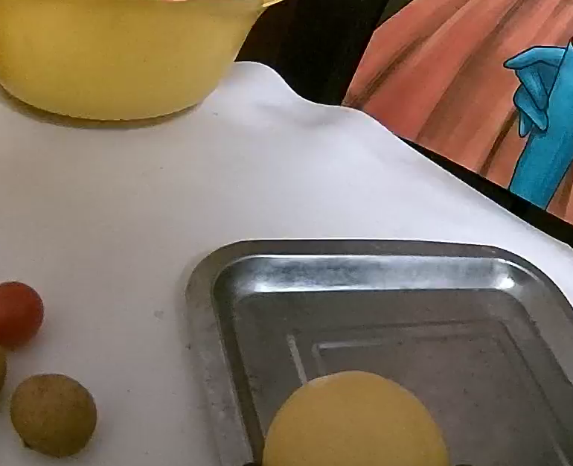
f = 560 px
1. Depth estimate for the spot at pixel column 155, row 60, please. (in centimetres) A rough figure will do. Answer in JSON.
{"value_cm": 29}
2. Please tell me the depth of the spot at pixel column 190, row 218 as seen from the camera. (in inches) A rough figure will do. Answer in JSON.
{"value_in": 11}
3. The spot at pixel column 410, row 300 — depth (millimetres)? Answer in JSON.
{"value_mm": 269}
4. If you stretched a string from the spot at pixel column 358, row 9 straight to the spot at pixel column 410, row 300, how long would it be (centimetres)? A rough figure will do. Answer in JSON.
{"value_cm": 47}
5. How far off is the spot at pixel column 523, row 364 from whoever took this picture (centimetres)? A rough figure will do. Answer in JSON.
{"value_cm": 25}
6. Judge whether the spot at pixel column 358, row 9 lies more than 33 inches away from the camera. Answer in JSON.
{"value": false}
